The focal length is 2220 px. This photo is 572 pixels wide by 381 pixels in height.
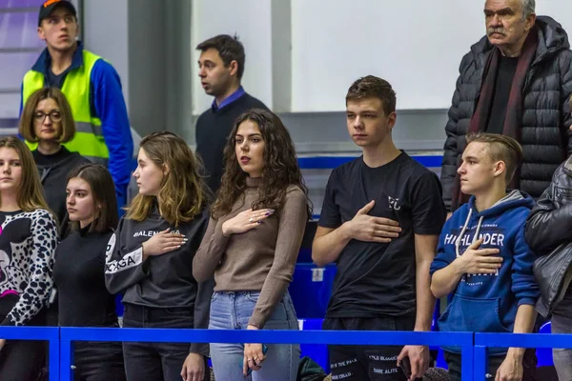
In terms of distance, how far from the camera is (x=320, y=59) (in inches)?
629

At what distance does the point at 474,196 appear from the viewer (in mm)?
9094

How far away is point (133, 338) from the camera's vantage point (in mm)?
8656

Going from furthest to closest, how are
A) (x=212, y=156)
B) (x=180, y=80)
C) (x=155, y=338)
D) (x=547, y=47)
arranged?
(x=180, y=80), (x=212, y=156), (x=547, y=47), (x=155, y=338)

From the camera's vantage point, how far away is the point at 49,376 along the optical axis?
895 cm

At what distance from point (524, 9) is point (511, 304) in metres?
2.23

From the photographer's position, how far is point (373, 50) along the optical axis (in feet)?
51.3

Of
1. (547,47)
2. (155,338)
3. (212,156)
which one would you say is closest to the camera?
(155,338)

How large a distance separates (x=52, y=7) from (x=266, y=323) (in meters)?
4.84

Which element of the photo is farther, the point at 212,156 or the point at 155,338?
the point at 212,156

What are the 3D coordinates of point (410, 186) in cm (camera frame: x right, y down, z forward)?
(51, -2, 913)

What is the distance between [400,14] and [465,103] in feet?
15.7

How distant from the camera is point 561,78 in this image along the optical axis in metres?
10.1

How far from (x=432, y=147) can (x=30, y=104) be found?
3501 millimetres

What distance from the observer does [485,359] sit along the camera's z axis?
7836mm

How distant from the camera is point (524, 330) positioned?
8.32 meters

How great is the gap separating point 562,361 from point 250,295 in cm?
161

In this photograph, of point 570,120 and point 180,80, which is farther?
point 180,80

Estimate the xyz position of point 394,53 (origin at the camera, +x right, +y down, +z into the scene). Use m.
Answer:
(0.76, -0.96, 15.54)

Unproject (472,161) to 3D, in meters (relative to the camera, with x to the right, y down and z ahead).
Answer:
(0.76, -0.12, 9.05)

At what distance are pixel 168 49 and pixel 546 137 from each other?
6.91 m

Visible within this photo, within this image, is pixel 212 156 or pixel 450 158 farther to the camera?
pixel 212 156

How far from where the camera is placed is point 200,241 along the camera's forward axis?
986cm
